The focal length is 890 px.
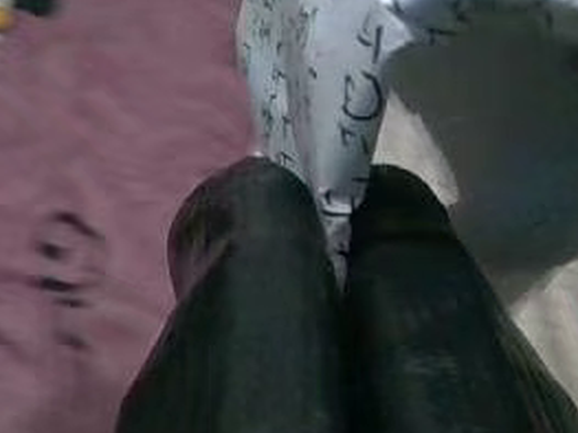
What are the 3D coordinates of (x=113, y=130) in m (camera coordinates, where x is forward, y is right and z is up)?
(0.599, -0.120, 0.058)

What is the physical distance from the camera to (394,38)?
70mm

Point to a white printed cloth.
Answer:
(576, 38)

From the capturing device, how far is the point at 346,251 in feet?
0.251

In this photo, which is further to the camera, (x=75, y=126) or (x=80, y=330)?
(x=75, y=126)

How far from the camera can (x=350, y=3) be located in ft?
0.245

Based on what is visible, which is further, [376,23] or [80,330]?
[80,330]

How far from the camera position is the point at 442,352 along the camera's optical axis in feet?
0.209

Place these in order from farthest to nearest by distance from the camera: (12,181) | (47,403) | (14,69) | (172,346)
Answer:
(14,69) → (12,181) → (47,403) → (172,346)

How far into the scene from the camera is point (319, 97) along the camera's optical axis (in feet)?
0.253

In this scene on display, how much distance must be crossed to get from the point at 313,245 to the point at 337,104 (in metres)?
0.013

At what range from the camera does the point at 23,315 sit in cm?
41.0

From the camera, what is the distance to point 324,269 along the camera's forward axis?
0.071 m

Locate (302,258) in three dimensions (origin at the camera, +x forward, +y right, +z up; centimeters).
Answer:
(6.9, 0.1, -0.3)

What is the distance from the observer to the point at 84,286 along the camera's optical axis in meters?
0.480

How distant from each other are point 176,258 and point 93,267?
421mm

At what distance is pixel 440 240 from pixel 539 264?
0.048m

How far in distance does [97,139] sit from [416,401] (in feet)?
1.801
